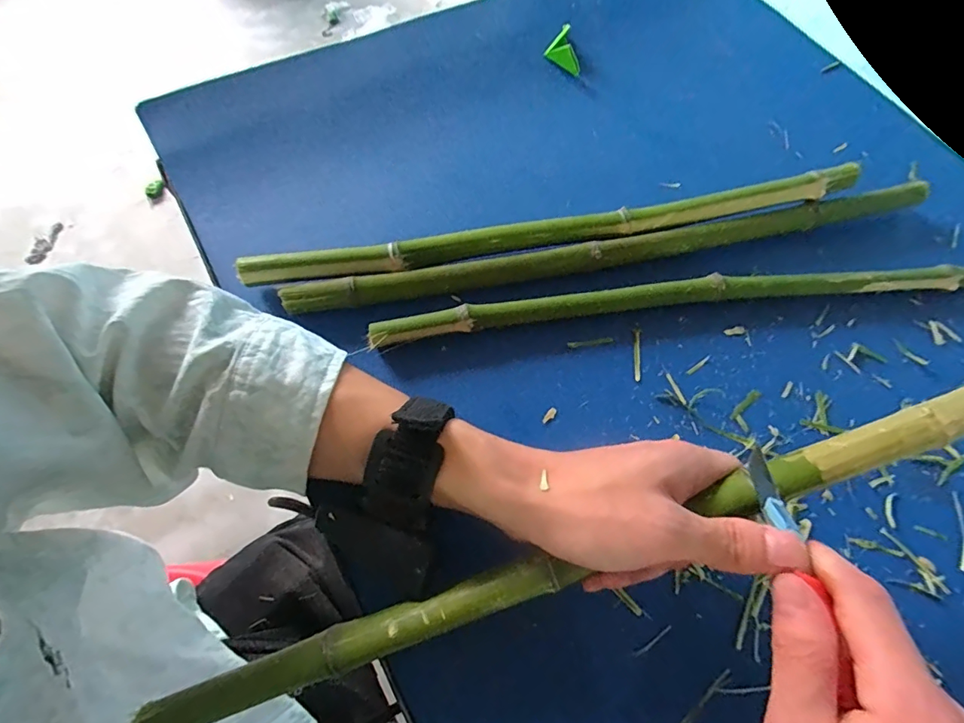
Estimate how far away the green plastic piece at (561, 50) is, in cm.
44.0
